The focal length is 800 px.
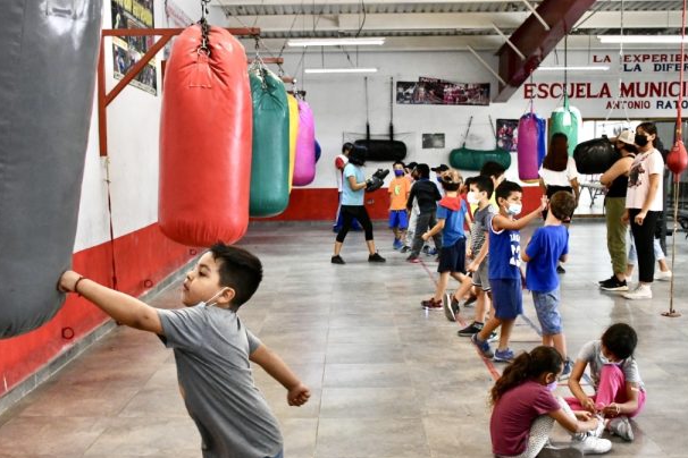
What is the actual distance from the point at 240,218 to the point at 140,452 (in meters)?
1.39

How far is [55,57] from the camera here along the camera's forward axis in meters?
2.05

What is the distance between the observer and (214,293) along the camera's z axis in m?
2.40

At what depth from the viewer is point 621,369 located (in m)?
4.20

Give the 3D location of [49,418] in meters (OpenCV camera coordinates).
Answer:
(-1.67, 1.08, 4.50)

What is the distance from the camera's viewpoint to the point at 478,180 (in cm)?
592

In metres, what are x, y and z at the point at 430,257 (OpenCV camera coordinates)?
(1.21, 0.40, 11.17)

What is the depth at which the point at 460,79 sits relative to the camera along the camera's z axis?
16999mm

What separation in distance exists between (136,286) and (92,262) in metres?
1.53

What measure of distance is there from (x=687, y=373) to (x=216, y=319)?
3.98 metres

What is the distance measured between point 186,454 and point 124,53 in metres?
4.61

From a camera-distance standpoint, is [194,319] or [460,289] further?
[460,289]

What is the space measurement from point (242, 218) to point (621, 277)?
5.97 m

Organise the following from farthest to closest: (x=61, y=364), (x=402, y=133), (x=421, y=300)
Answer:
(x=402, y=133) > (x=421, y=300) > (x=61, y=364)

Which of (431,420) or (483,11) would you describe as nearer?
(431,420)

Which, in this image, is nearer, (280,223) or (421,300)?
(421,300)

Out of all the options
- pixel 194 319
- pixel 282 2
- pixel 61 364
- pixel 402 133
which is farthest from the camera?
pixel 402 133

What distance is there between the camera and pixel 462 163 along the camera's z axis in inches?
656

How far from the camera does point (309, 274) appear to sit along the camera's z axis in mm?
9852

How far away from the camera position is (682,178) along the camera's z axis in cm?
2427

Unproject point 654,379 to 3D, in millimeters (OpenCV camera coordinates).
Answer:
(1999, 969, 5158)

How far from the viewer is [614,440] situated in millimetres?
4076

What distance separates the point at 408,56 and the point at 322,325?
36.8 ft
